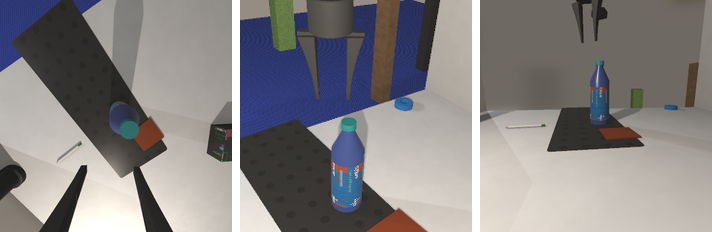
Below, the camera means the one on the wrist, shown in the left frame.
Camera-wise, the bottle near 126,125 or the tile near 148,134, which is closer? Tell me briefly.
the bottle
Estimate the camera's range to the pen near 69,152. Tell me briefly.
It's 0.383 m away.
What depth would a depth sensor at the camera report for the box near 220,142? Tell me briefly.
0.360 m or so.
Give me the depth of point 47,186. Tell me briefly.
Around 0.417 m.
